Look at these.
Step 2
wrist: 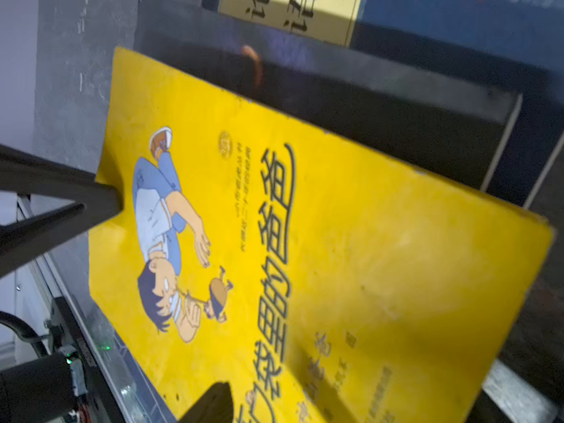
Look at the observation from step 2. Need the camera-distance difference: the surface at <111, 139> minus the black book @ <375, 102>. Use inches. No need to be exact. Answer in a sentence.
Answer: The surface at <111, 139> is more remote from the camera than the black book @ <375, 102> by 4 inches.
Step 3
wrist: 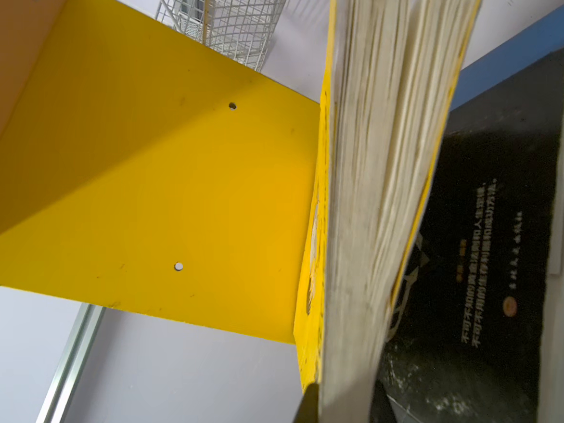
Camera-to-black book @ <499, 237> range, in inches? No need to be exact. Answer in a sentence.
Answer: Looking through the camera, the black book @ <499, 237> is about 4 inches away.
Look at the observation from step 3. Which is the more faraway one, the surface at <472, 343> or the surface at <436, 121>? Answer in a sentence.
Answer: Between the surface at <436, 121> and the surface at <472, 343>, the one that lies farther from the camera is the surface at <472, 343>.
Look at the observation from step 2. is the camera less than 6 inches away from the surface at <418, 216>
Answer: Yep.
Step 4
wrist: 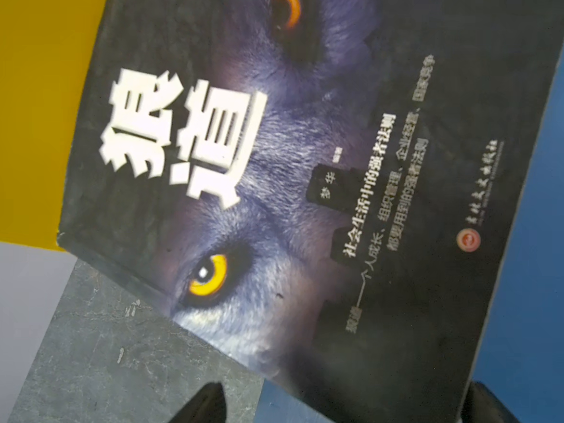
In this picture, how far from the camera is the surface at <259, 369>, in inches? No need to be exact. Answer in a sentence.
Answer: The z-distance from the camera to the surface at <259, 369> is 4 inches.
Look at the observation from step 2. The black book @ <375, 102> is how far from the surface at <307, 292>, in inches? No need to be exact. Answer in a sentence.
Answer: A string stretched from the surface at <307, 292> to the black book @ <375, 102> would measure 2 inches.
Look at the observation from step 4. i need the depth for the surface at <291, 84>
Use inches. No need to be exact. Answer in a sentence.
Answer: The distance between the lens and the surface at <291, 84> is 5 inches.
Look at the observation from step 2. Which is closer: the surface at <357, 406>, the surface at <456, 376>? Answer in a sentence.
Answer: In the comparison between the surface at <357, 406> and the surface at <456, 376>, the closer to the camera is the surface at <456, 376>.
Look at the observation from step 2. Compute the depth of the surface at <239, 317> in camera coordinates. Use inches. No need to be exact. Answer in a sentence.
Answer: Measured from the camera, the surface at <239, 317> is 5 inches away.
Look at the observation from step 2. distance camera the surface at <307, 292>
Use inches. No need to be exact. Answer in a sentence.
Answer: The surface at <307, 292> sits 4 inches from the camera.
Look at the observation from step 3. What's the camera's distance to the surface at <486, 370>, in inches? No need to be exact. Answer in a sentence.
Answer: The surface at <486, 370> lies at roughly 4 inches from the camera.
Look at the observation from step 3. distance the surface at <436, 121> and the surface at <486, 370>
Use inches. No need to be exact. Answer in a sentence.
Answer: In the real scene, the surface at <436, 121> and the surface at <486, 370> are separated by 3 inches, point to point.
